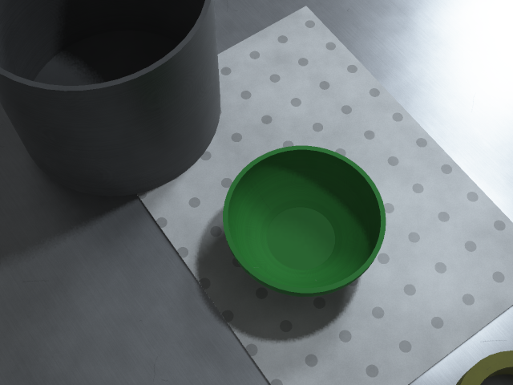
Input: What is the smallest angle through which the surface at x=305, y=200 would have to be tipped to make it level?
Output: roughly 32 degrees
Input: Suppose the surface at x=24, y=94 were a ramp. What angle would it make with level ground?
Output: roughly 90 degrees
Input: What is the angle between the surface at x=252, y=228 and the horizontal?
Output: roughly 38 degrees
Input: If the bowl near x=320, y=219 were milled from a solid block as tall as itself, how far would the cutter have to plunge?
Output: roughly 0.044 meters
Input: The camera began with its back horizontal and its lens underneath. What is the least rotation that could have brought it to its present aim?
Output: roughly 27 degrees
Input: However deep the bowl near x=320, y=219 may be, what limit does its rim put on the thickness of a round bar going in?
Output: roughly 0.120 meters
